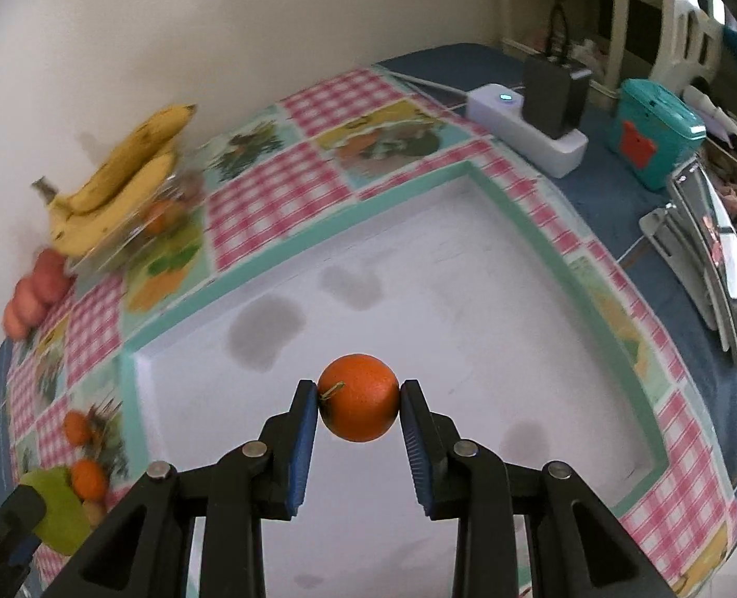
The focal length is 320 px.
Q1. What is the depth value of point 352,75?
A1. The estimated depth of point 352,75 from the camera is 34.2 centimeters.

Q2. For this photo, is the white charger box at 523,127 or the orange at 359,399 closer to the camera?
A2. From the camera's viewpoint, the closer of the white charger box at 523,127 and the orange at 359,399 is the orange.

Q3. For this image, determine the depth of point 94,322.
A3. Along the camera's viewing axis, point 94,322 is 25.2 centimeters out.

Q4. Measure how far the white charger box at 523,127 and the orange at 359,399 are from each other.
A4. The straight-line distance between the white charger box at 523,127 and the orange at 359,399 is 24.8 centimeters.

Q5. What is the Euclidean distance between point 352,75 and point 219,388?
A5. distance from point 352,75 to point 219,388 is roughly 39.1 centimeters

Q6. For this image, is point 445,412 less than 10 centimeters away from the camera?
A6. nope

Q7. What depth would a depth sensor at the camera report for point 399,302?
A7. The picture puts point 399,302 at a depth of 19.3 centimeters.

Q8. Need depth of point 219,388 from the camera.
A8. Along the camera's viewing axis, point 219,388 is 19.1 centimeters out.

